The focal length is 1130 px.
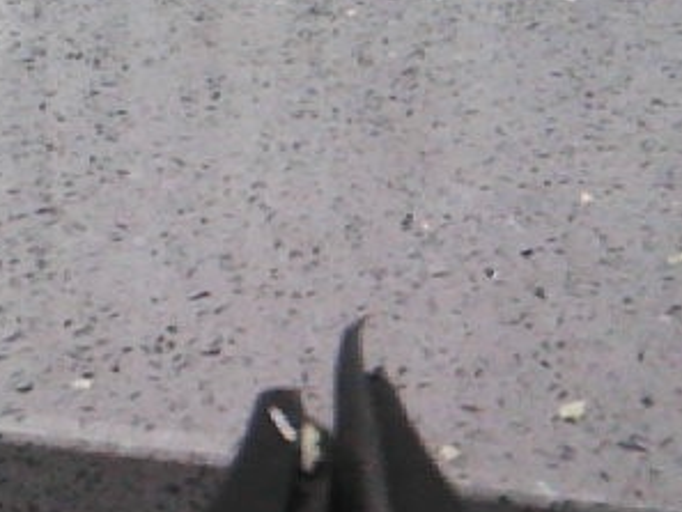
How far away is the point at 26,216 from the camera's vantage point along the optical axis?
0.217m

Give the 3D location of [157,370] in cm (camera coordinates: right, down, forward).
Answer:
(-3.0, 1.9, 18.8)

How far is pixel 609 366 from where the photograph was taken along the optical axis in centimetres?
19.4

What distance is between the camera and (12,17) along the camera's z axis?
27.6cm

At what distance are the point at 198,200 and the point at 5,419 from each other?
0.062m

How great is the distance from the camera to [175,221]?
21.8 cm

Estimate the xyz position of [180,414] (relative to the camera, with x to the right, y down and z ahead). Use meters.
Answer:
(-0.025, 0.025, 0.181)

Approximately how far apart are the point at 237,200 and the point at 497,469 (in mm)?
78

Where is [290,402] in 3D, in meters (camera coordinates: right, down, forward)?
(-0.005, 0.015, 0.115)

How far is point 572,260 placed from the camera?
0.215 metres

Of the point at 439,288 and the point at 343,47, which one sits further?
the point at 343,47

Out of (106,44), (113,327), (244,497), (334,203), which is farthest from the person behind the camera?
(106,44)

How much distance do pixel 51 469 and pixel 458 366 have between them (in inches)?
2.67

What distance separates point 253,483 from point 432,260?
123 mm

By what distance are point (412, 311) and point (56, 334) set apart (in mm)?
62

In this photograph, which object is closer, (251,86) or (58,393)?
(58,393)

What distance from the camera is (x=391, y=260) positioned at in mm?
212

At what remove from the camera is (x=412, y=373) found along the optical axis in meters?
0.190

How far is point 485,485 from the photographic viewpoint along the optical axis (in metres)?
0.173

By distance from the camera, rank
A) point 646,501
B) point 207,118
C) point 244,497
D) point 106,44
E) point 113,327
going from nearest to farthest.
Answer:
point 244,497, point 646,501, point 113,327, point 207,118, point 106,44

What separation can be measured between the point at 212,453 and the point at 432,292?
53 millimetres

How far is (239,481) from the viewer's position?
3.69 inches

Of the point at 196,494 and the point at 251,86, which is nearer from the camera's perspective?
the point at 196,494
